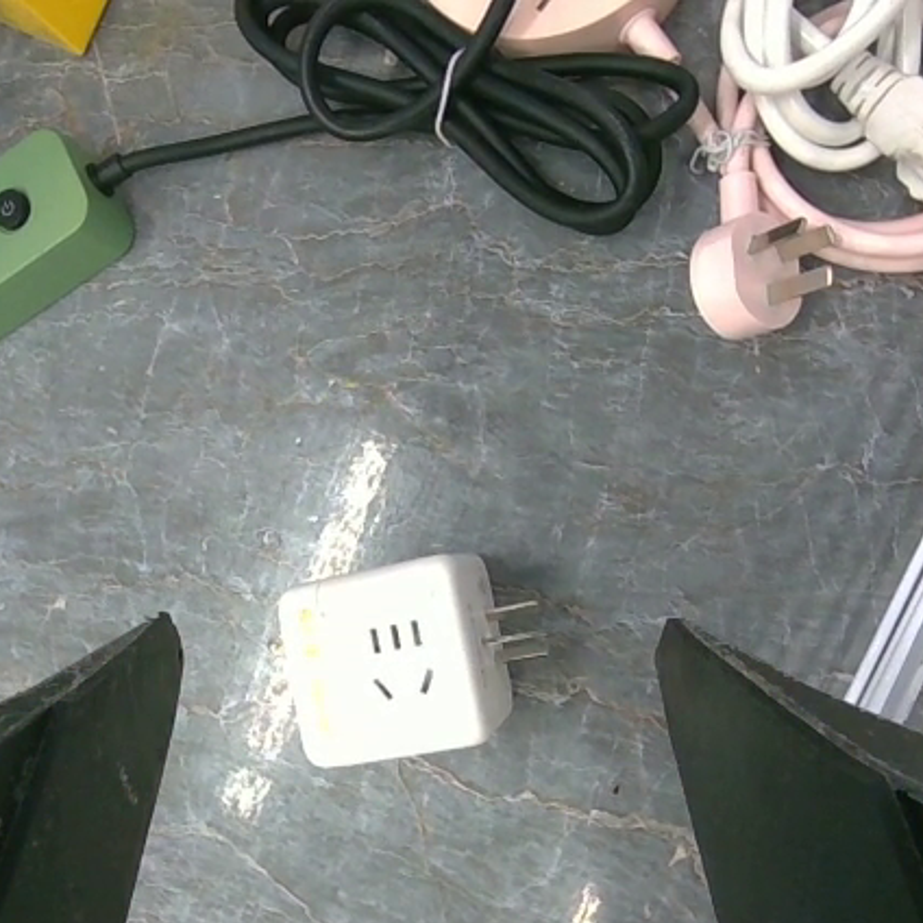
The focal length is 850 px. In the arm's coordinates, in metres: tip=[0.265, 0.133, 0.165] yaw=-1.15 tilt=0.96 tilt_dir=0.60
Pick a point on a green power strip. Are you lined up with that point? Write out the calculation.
Green power strip: pixel (25, 229)
Spot straight below the gripper: (534, 613)
Gap right in the image ≈ -0.185 m
Gap up in the image ≈ 0.146 m
Image right, in the arm's axes = (cos(yaw), sin(yaw)) = (cos(-1.15), sin(-1.15)) = (0.408, -0.913)
Image up, in the arm's axes = (-sin(yaw), cos(yaw)) = (0.913, 0.408)
Move = gap right × image right + gap up × image up = -0.185 × (0.408, -0.913) + 0.146 × (0.913, 0.408) = (0.058, 0.228) m
New position = tip + move = (0.265, 0.133) + (0.058, 0.228) = (0.323, 0.361) m
Distance to move = √(0.058² + 0.228²) = 0.235 m
Lined up (within 0.02 m)? 0.235 ≥ 0.02, so no
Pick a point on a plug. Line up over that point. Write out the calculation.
Plug: pixel (397, 651)
Spot straight below the gripper: (534, 613)
Gap right in the image ≈ -0.033 m
Gap up in the image ≈ -0.009 m
Image right, in the arm's axes = (cos(yaw), sin(yaw)) = (cos(-1.15), sin(-1.15)) = (0.408, -0.913)
Image up, in the arm's axes = (-sin(yaw), cos(yaw)) = (0.913, 0.408)
Move = gap right × image right + gap up × image up = -0.033 × (0.408, -0.913) + (-0.009) × (0.913, 0.408) = (-0.022, 0.026) m
New position = tip + move = (0.265, 0.133) + (-0.022, 0.026) = (0.243, 0.159) m
Distance to move = √((-0.022)² + 0.026²) = 0.034 m
Lined up already (within 0.02 m)? 0.034 ≥ 0.02, so no
